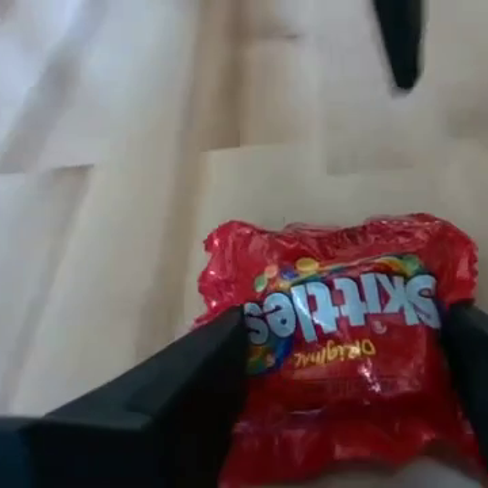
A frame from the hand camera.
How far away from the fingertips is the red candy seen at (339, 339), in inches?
About 0.4 in from the red candy seen at (339, 339).
